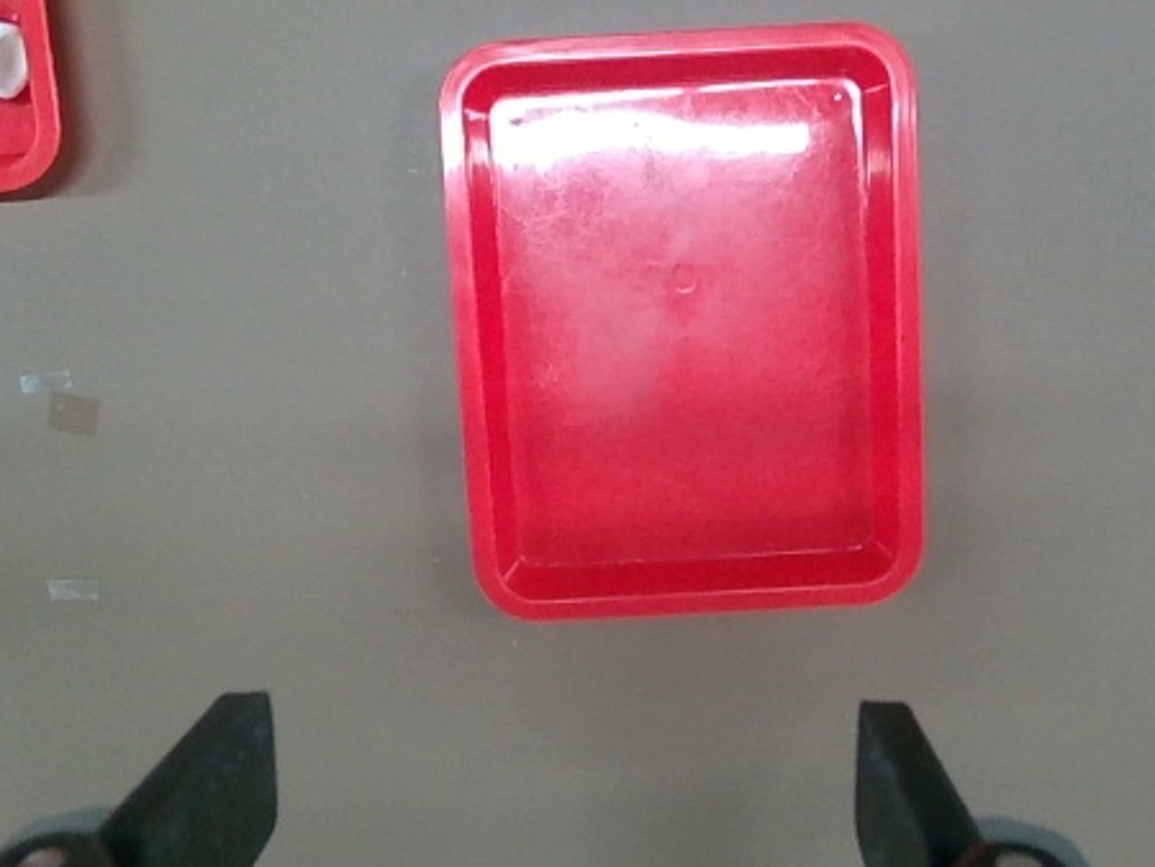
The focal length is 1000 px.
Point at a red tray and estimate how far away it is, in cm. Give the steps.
Location: (686, 319)
Edges: (674, 33), (703, 612)
Size in the image = √((703 - 674)² + (612 - 33)²) = 580 px
Actual size ≈ 33.1 cm
Depth = focal length · actual size / size in the image = 1000 · 33.1 / 580 = 57.1 cm
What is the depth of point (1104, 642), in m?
0.617
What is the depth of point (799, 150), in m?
0.578
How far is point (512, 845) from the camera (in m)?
0.637
